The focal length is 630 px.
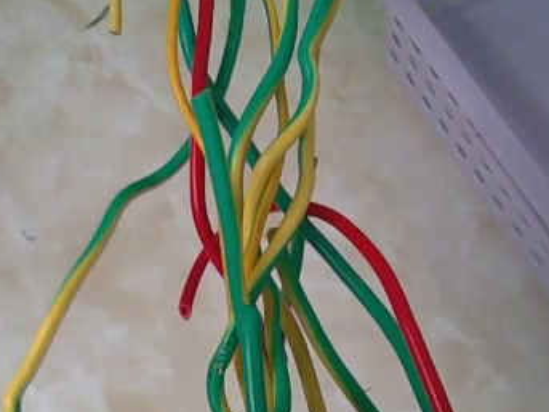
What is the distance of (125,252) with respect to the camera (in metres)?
0.32

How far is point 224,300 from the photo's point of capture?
0.30m

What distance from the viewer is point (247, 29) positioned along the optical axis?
14.03 inches

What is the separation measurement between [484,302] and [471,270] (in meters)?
0.02

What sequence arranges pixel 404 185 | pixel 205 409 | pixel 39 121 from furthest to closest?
pixel 39 121, pixel 404 185, pixel 205 409

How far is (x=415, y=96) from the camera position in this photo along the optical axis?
12.65 inches

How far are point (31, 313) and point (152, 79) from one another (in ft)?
0.46

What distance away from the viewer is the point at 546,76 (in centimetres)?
33.1

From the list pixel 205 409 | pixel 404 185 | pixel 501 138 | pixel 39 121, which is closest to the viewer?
pixel 501 138

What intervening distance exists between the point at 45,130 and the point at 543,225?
0.26 metres

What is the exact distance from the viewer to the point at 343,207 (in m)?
0.32

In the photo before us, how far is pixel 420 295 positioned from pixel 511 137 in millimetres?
96

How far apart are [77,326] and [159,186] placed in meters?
0.08

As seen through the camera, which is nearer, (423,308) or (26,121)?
(423,308)

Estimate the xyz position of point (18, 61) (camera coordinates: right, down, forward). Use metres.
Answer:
(-0.148, -0.083, 0.359)

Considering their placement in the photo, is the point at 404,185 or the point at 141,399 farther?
the point at 404,185

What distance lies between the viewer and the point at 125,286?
0.31m

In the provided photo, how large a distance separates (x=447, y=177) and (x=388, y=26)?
80mm

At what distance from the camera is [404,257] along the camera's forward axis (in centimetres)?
30.7

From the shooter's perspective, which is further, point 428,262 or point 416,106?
point 416,106

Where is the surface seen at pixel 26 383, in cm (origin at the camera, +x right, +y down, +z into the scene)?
(-11.9, 8.5, 29.5)

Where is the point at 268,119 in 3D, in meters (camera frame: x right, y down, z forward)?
(-0.004, -0.045, 0.335)

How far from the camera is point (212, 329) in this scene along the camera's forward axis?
301 millimetres
